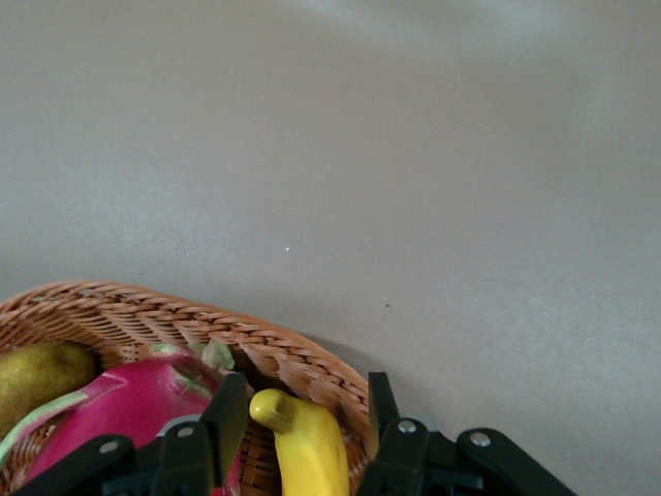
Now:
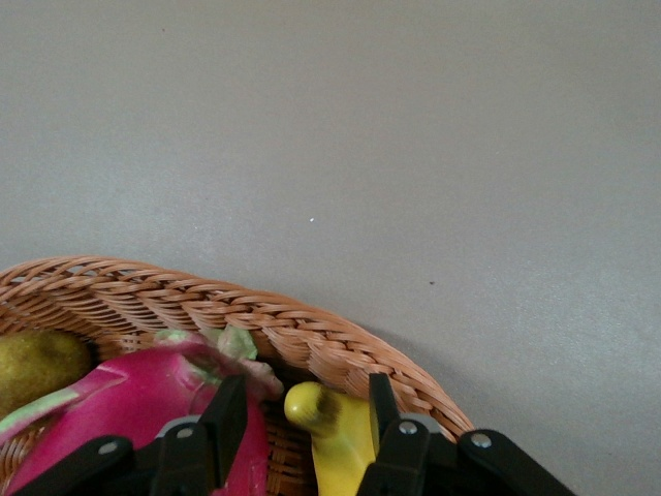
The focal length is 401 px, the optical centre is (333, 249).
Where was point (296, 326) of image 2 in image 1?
[266, 342]
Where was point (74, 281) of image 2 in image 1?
[84, 302]
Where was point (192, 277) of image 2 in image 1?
[182, 300]
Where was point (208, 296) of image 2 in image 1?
[194, 316]
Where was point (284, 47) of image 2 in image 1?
[267, 96]
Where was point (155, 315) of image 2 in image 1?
[151, 330]
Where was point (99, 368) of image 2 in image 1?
[104, 375]
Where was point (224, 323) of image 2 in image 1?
[208, 339]
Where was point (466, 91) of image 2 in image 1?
[421, 140]
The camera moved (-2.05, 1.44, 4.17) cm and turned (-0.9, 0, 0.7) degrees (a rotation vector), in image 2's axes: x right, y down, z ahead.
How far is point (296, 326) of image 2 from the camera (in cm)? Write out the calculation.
Match in image 1: (266, 342)
Lens distortion: small
Corrected for the turn = (266, 342) rotated by (0.9, 0, -0.7) degrees = (267, 336)
Shift in x = 267 − 296 = -29 px
Pixels from centre = 267 − 333 = -66 px
Depth = (focal length × move right − pixels from centre × move ahead) ÷ shift = (401 × (-2.05) − (-66) × 4.17) ÷ (-29) = (-822.05 − (-275.22)) ÷ (-29) = -546.83 ÷ (-29) = 18.9 cm
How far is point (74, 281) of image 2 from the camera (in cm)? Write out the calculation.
Match in image 1: (84, 302)
Lens distortion: small
Corrected for the turn = (84, 302) rotated by (0.9, 0, -0.7) degrees = (85, 299)
Shift in y = 299 − 281 = 18 px
Pixels from centre = 299 − 249 = 50 px
Depth = (focal length × move down − pixels from centre × move ahead) ÷ shift = (401 × 1.44 − 50 × 4.17) ÷ 18 = (577.44 − 208.5) ÷ 18 = 368.94 ÷ 18 = 20.5 cm
